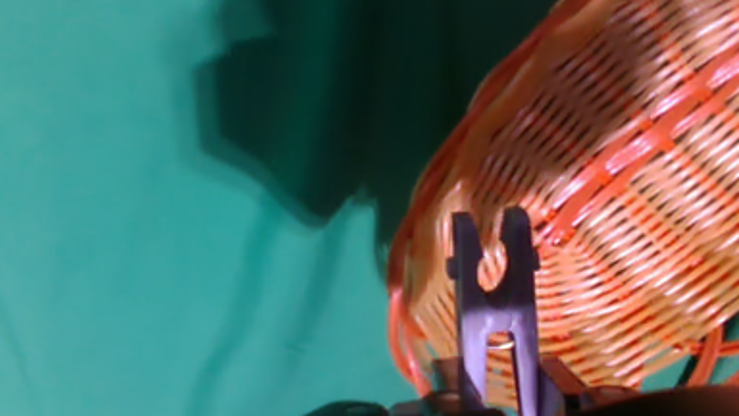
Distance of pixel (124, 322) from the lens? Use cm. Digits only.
27.4

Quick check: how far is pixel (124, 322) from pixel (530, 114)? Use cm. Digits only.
14.2

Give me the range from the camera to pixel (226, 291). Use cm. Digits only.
27.9

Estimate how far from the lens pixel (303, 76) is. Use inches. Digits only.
10.0

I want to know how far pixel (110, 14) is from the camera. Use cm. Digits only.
23.3

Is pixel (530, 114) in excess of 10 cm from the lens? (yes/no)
Yes

